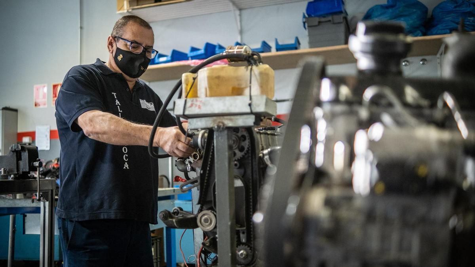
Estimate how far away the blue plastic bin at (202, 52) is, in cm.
395.3
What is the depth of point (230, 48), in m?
3.90
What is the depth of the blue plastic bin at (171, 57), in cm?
412.1
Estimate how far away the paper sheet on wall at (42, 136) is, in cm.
498.4
